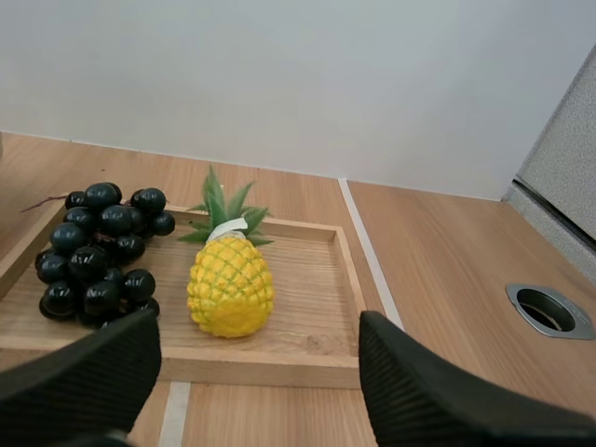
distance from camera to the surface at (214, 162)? From where the picture was taken, the surface at (214, 162) is about 47.6 cm away.
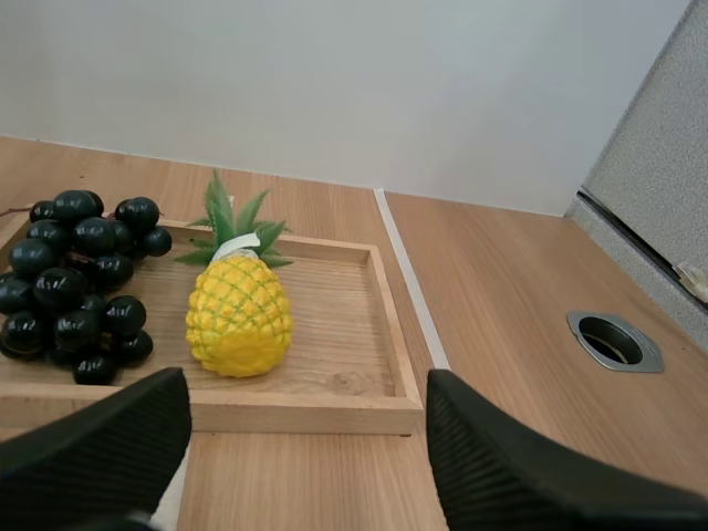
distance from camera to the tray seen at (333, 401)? From where the picture was taken, the tray seen at (333, 401) is about 23.1 cm away.
